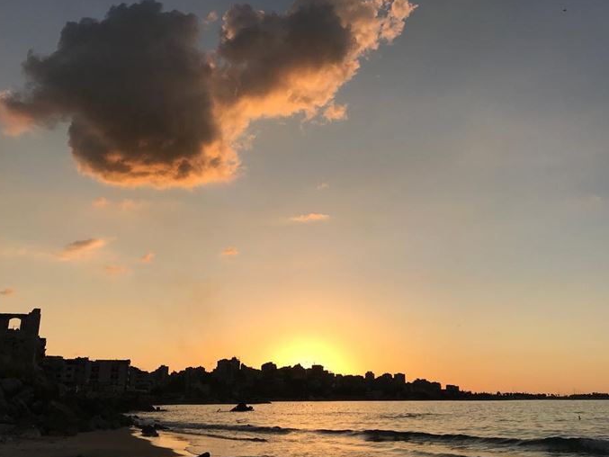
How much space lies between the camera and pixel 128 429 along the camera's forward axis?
5856 centimetres

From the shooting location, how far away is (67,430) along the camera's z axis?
44.0 meters

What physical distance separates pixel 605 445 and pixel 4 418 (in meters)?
49.1

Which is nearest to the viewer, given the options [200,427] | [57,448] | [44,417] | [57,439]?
[57,448]

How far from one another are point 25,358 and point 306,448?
161 ft

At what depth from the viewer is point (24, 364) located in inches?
2677

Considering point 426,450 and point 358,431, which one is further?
point 358,431

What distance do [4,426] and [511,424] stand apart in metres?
66.8

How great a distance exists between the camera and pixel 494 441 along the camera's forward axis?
50.4m

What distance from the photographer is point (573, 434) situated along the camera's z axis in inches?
2287

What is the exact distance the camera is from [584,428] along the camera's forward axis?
66099 mm

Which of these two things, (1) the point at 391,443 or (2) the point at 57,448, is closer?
(2) the point at 57,448

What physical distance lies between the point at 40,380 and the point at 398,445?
38.6 m

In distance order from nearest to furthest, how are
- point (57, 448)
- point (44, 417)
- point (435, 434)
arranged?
1. point (57, 448)
2. point (44, 417)
3. point (435, 434)

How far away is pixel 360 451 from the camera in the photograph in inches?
1708

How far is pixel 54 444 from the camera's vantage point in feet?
116

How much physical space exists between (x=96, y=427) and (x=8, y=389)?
9035mm

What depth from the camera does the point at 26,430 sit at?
1545 inches

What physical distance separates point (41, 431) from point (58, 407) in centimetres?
726

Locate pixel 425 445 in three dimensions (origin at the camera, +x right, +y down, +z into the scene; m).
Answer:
(11.31, 20.19, 48.67)

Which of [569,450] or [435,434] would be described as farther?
[435,434]

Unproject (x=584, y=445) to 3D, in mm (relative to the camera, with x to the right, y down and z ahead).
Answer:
(23845, 18496, 44147)

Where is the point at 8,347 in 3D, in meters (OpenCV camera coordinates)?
(-43.06, 17.38, 78.57)
